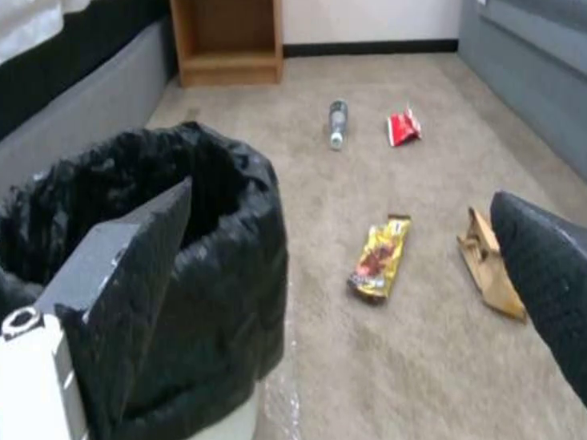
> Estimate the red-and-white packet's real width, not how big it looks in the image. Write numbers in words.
three inches
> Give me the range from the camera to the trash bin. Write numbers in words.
thirteen inches
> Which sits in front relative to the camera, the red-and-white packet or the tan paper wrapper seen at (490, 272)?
the tan paper wrapper
